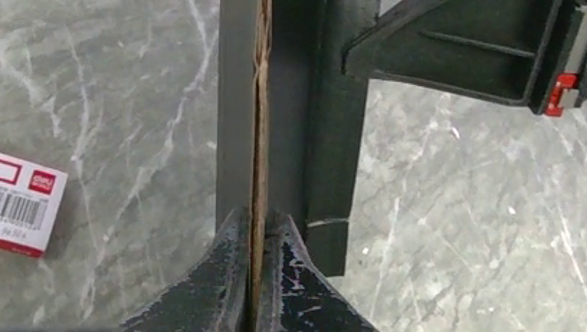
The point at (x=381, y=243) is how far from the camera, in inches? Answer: The depth of the point at (x=381, y=243) is 14.7 in.
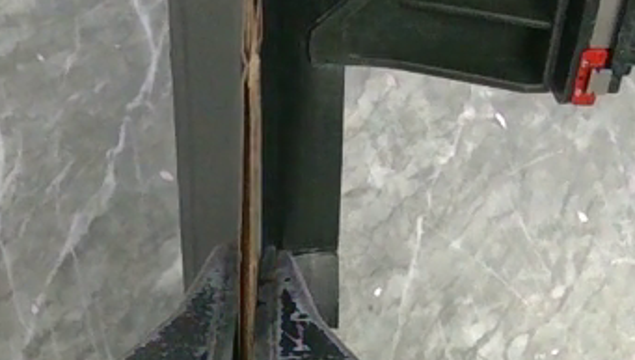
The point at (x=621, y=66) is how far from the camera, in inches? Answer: The depth of the point at (x=621, y=66) is 9.8 in.
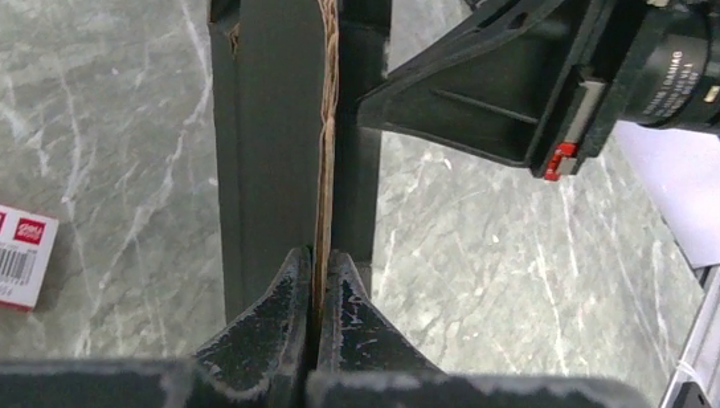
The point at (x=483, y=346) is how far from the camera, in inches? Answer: The depth of the point at (x=483, y=346) is 15.4 in.
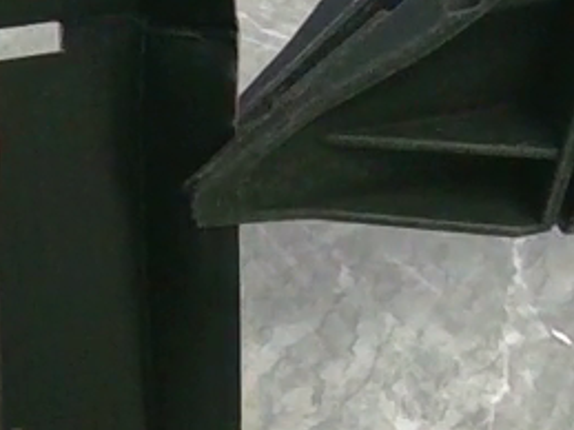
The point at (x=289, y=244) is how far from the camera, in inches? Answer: The depth of the point at (x=289, y=244) is 16.4 in.
